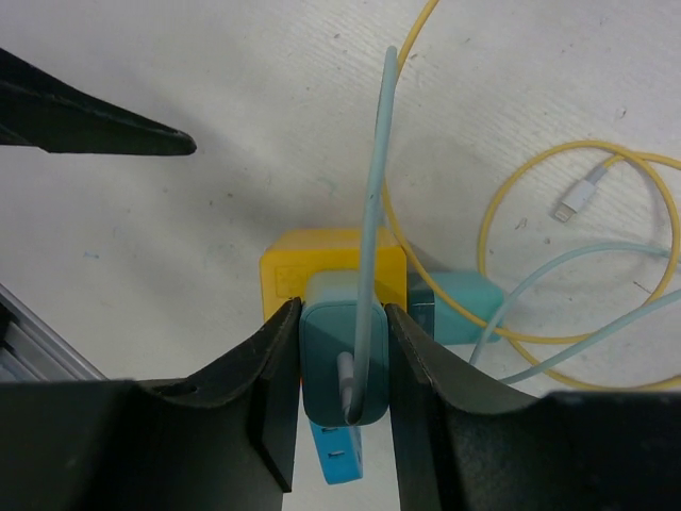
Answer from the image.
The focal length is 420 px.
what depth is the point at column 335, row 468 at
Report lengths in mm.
Around 187 mm.

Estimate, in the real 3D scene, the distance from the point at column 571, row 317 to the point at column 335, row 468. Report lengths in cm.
Around 13.7 cm.

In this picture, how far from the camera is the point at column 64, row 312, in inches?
Around 13.0 in.

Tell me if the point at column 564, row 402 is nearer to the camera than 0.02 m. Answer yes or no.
No.

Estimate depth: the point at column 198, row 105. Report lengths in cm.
Around 25.8 cm.

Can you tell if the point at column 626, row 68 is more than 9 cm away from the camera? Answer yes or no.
Yes.

